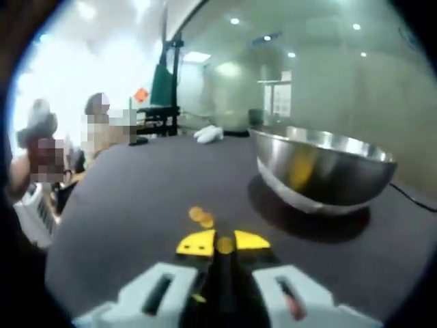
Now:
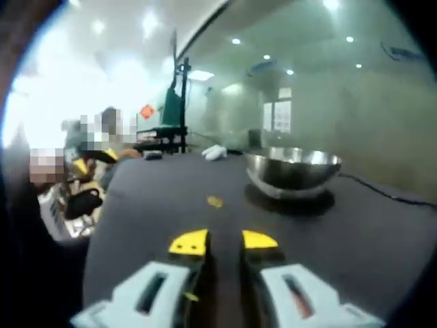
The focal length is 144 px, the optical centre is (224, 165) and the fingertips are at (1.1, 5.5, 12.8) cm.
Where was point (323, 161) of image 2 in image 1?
[362, 153]
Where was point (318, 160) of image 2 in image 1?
[355, 150]
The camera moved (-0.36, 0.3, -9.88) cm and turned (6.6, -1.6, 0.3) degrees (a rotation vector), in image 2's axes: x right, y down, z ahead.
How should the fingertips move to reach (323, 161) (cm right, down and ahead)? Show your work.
Same point in image 1: (362, 153)
Lens distortion: too large to triangulate
Depth ≈ 26.3 cm
Right of the camera ≈ 21.7 cm
Down from the camera ≈ -0.8 cm
From the fingertips = (right, down, depth) - fingertips = (21.7, -0.8, 26.3) - (1.1, 5.5, 12.8) = (20.6, -6.3, 13.5) cm
Between the fingers? no
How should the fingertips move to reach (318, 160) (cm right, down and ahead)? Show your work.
Same point in image 1: (355, 150)
Lens distortion: too large to triangulate
Depth ≈ 28.0 cm
Right of the camera ≈ 21.6 cm
Down from the camera ≈ -1.2 cm
From the fingertips = (right, down, depth) - fingertips = (21.6, -1.2, 28.0) - (1.1, 5.5, 12.8) = (20.5, -6.7, 15.2) cm
Between the fingers? no
